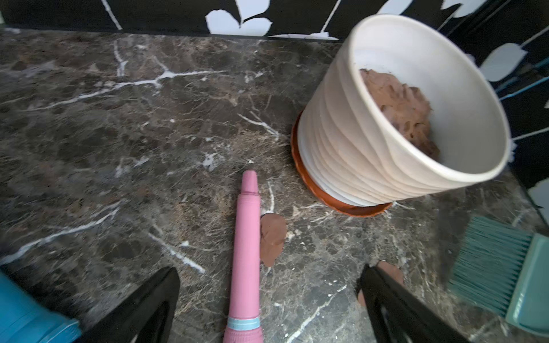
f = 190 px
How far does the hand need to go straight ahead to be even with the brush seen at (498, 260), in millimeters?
131

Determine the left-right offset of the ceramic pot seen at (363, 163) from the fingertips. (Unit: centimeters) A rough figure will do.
right by 10

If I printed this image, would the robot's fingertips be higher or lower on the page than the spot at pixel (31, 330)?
higher

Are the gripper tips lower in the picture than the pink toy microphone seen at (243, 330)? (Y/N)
N

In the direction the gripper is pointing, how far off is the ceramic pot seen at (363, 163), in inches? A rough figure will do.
5

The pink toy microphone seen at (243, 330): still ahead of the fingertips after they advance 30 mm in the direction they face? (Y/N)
Y

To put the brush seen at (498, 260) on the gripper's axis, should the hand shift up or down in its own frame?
down

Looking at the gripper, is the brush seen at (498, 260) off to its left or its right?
right

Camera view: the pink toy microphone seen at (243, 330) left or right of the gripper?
left

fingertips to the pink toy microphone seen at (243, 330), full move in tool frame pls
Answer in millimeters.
left by 28, then down by 146, then forward by 44

